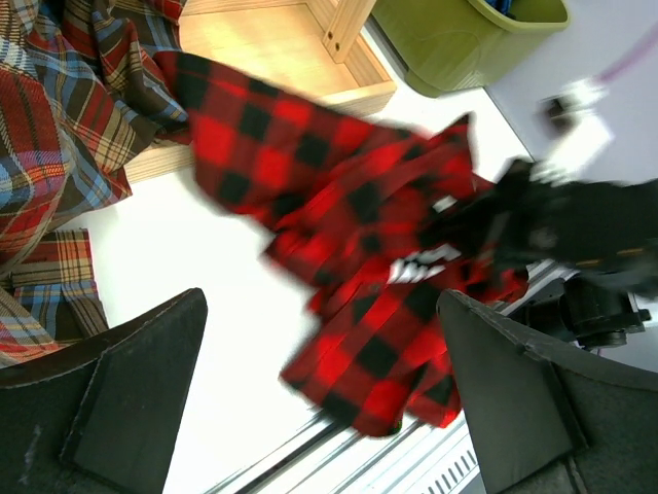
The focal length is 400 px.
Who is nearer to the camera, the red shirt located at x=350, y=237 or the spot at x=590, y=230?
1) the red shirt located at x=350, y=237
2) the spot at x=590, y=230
2)
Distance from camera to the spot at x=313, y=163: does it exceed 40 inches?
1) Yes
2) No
2)
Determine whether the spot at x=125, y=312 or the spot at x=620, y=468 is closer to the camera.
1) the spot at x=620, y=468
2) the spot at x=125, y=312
1)
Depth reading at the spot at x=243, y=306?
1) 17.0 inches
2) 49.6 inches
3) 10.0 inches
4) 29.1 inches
1)
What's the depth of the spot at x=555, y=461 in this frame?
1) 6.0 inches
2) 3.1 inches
2)
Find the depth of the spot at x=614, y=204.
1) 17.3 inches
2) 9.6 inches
2)
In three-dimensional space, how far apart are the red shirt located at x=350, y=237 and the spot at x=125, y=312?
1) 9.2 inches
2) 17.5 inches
1)
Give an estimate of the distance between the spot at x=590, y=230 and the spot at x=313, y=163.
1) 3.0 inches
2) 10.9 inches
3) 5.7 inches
2)
